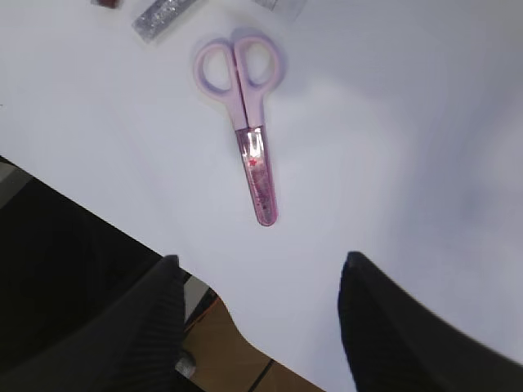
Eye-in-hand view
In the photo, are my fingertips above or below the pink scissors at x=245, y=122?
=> below
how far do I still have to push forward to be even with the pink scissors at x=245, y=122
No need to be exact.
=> 15 centimeters
